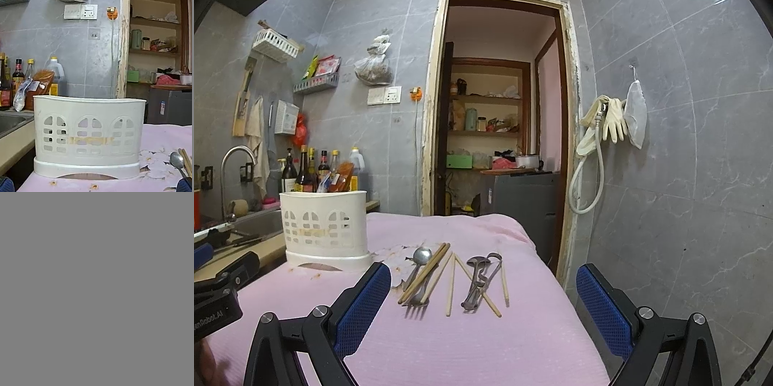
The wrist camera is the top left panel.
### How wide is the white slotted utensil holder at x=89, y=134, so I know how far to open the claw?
12 cm

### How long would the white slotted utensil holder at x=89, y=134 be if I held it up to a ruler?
18 cm

